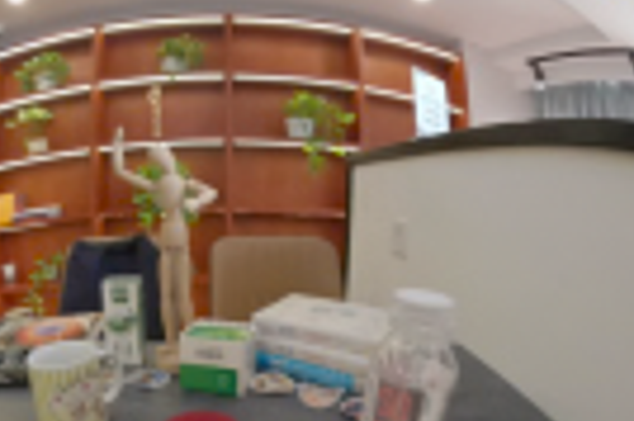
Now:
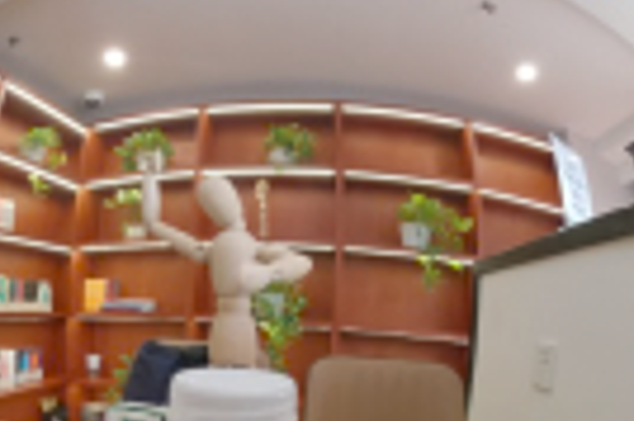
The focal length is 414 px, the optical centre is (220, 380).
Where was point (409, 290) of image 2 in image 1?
[295, 175]
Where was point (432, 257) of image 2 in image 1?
[317, 146]
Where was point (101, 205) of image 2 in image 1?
[3, 126]
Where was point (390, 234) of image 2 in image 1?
[277, 127]
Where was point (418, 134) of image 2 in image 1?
[306, 39]
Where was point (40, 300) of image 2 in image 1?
out of view
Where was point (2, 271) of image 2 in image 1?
out of view
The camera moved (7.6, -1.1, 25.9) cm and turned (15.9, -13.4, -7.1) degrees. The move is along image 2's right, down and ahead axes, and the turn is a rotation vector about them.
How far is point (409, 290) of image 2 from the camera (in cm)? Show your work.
Match in image 1: (295, 175)
Lens distortion: too large to triangulate
Depth by eye ≈ 201.8 cm
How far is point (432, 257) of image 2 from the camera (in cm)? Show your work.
Match in image 1: (317, 146)
Lens distortion: too large to triangulate
Depth by eye ≈ 181.0 cm
